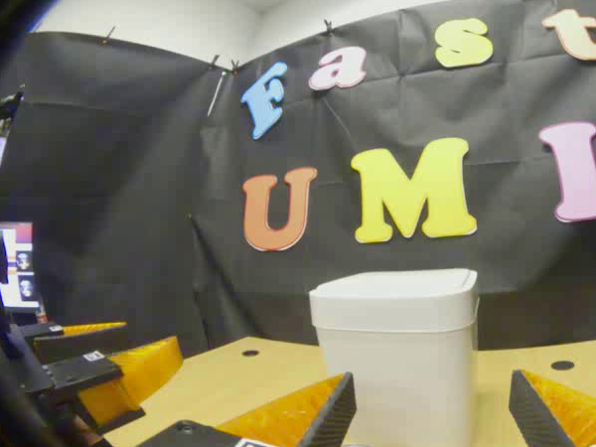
Find the distance between the spot at [483, 343] and the camera. Measure in centimetres. Number only.
68.2
Find the distance between the spot at [243, 333] and the camera. Measure in centimetres. Number only.
118.5
Find the distance between the spot at [404, 195] and the camera. Measure in centimetres. Number only.
84.4
